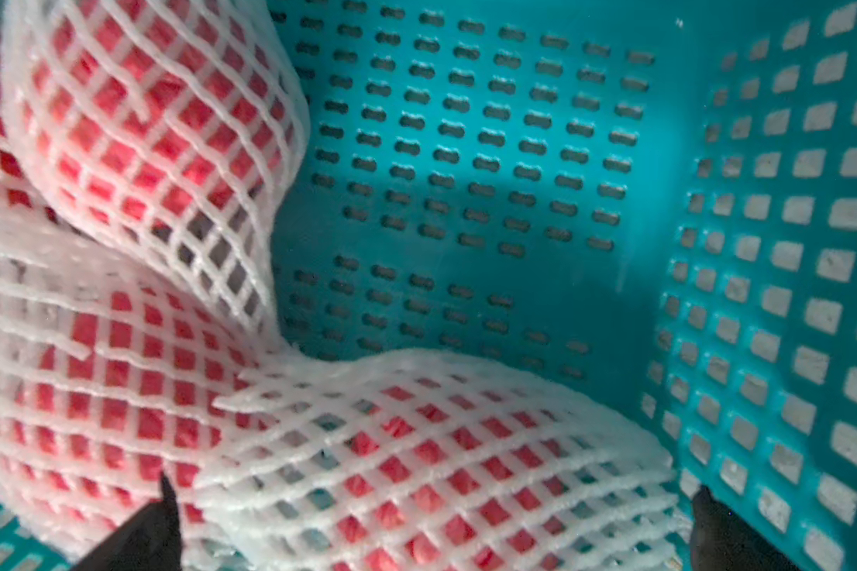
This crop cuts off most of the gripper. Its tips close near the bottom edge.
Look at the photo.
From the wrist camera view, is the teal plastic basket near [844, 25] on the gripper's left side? No.
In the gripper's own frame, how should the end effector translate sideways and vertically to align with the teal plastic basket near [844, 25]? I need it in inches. Shift 3.8in to the right and 3.0in up.
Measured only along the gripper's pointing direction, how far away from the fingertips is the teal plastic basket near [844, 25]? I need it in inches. 2.7in or so.
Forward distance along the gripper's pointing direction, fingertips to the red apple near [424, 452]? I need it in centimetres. Close to 2.9cm.
